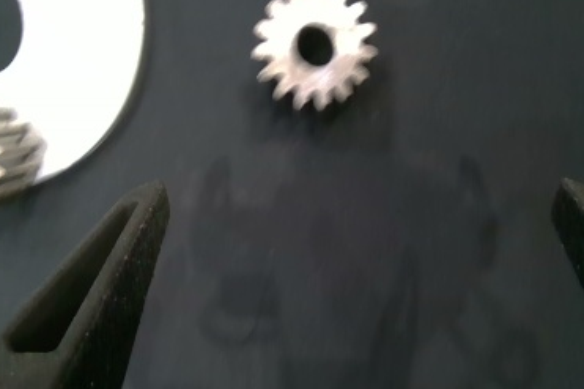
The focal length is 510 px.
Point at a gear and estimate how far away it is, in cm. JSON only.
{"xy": [312, 40], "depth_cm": 19.8}
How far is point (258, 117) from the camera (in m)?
0.210
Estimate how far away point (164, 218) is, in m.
0.124
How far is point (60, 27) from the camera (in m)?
0.195
